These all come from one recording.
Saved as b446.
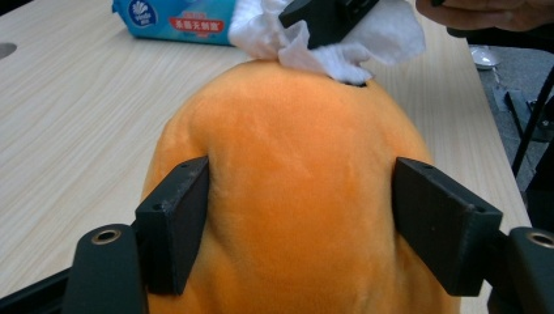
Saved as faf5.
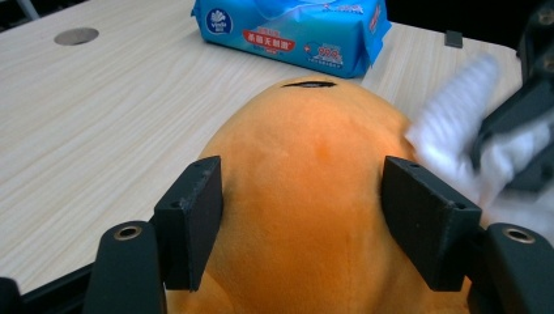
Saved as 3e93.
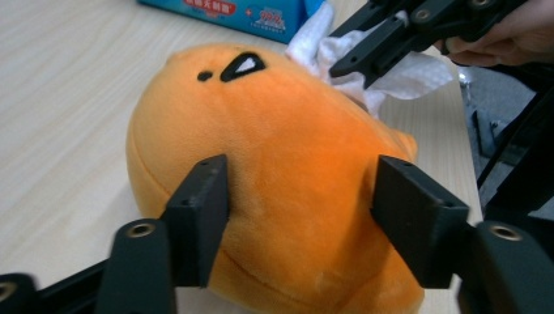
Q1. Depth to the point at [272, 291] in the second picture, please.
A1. 8.9 cm or so.

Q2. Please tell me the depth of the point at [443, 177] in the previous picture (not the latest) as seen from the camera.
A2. It's roughly 10.2 cm from the lens.

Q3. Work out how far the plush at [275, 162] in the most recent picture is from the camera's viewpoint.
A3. About 10.7 cm from the camera.

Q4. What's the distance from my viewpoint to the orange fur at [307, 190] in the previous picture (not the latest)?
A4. 9.1 cm or so.

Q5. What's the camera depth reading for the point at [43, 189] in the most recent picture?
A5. It's 17.6 cm away.

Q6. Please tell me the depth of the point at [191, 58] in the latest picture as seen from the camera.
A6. It's about 12.9 cm away.

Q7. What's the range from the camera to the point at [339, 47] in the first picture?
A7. I'd estimate 11.3 cm.

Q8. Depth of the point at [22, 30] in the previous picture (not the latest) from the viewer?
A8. The point at [22, 30] in the previous picture (not the latest) sits about 35.7 cm away.

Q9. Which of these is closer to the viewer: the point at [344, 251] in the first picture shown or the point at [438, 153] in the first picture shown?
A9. The point at [344, 251] in the first picture shown, I think.

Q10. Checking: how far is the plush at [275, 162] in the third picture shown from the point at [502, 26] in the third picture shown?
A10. ~15.4 cm

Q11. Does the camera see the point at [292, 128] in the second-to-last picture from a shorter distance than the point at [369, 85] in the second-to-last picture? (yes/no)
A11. yes

